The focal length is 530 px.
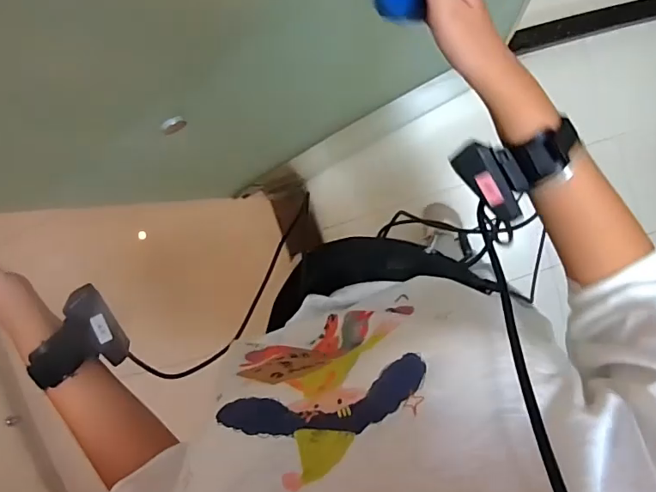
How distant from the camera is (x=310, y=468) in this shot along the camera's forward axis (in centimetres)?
24.3

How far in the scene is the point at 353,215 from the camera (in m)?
1.318

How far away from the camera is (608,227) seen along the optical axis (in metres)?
0.358

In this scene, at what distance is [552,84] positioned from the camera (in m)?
1.122

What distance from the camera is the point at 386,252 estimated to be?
0.545 meters

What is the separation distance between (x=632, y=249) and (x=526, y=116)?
0.437 feet

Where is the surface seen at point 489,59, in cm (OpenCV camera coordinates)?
(11.3, -13.2, 34.4)

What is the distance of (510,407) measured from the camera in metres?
0.253

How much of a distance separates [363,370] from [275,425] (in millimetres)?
64

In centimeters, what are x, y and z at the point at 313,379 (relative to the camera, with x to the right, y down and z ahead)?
(-0.9, 8.2, 31.7)

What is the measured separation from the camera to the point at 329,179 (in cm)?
138.0

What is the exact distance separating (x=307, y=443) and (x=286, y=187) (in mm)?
1158

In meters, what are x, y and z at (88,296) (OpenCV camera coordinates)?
(-0.196, 0.041, 0.398)

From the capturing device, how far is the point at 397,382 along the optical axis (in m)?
0.280

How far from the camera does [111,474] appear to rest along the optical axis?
384 mm
